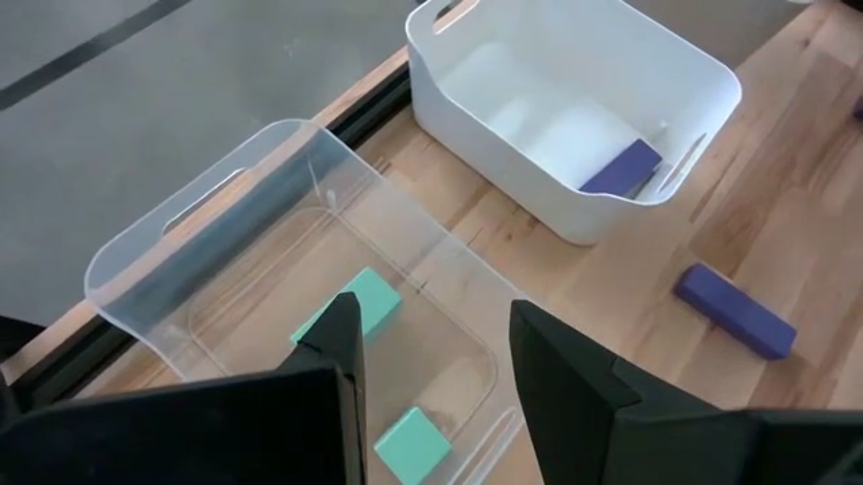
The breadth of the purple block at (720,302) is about 1.1 inches.
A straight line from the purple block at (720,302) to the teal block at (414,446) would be 8.9 inches long.
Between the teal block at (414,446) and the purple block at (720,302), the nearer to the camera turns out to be the teal block.
